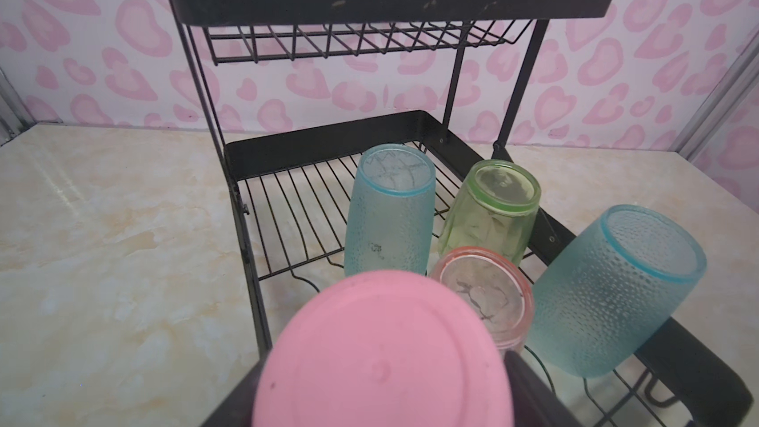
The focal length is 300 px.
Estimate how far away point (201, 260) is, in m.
0.310
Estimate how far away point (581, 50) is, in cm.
48.5
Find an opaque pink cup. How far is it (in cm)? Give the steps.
Pixel: (383, 386)
Edge pixels: (264, 368), (504, 368)
Apparent size = 504 − 264 = 240 px
Real size ≈ 5.7 cm
Depth = focal length × real size / apparent size = 300 × 5.7 / 240 = 7.1 cm
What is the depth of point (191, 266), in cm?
30.5
